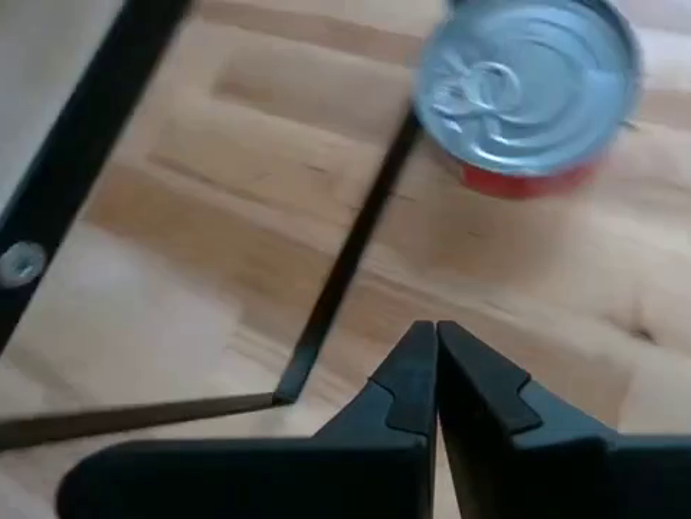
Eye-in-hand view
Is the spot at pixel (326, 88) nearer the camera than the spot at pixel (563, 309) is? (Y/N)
N

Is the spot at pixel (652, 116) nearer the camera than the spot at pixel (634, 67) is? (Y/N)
N

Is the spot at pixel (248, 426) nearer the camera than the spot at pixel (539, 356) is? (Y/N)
N

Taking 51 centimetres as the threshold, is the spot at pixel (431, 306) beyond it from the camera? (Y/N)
N

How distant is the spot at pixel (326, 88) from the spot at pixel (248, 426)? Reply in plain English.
Just about 17.4 centimetres.

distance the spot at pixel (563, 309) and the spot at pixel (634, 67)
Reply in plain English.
About 9.8 centimetres apart.

